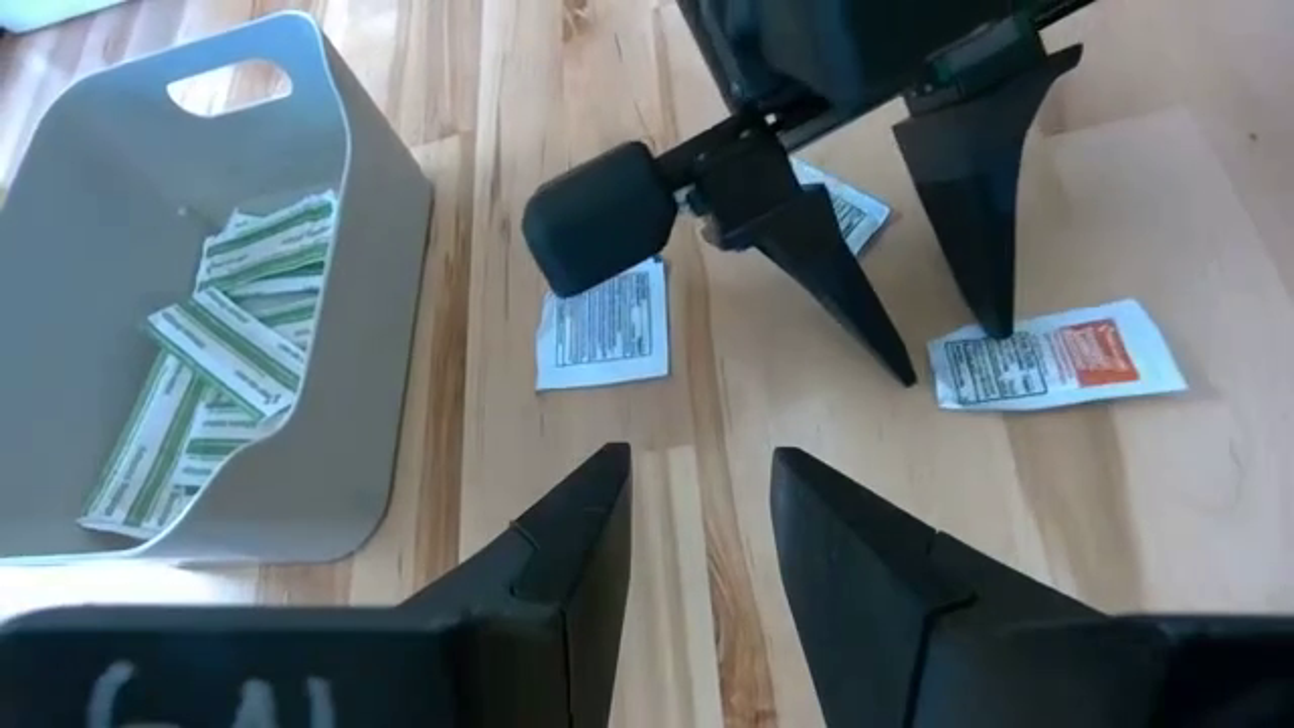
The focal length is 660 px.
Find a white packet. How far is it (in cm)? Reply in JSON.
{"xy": [1084, 354], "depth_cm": 19.5}
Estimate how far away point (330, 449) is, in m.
0.214
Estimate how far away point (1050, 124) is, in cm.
22.6
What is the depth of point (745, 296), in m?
0.235
